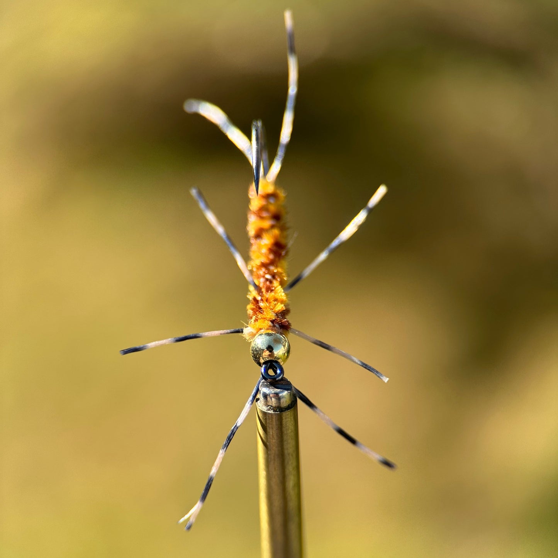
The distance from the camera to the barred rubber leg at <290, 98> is 3 inches.
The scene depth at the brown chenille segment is 3 inches.
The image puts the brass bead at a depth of 3 inches.
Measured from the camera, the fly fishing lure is 3 inches away.
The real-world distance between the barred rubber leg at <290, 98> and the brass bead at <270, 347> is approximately 1 inch.
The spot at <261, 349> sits 3 inches from the camera.
